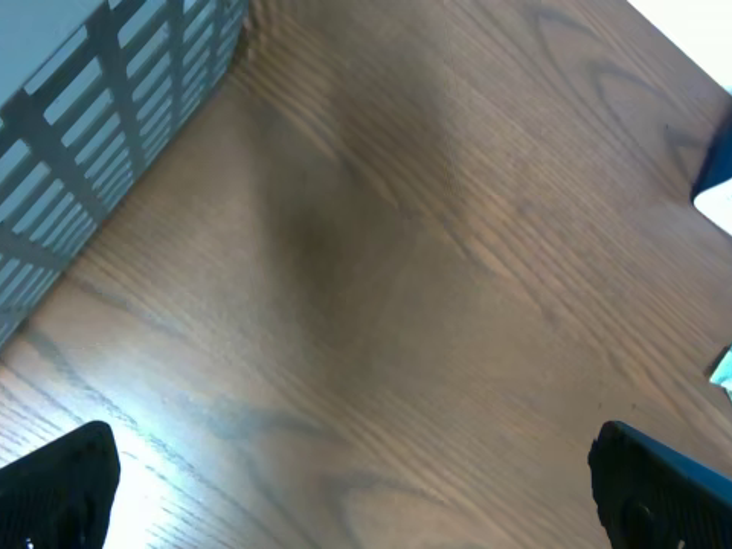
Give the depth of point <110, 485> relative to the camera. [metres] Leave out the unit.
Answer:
0.092
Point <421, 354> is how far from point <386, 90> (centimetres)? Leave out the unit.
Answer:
22.7
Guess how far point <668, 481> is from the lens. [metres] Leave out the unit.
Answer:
0.075
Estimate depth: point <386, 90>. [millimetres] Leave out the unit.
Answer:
429
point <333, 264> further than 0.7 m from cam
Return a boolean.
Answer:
false
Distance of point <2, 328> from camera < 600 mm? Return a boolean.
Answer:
true
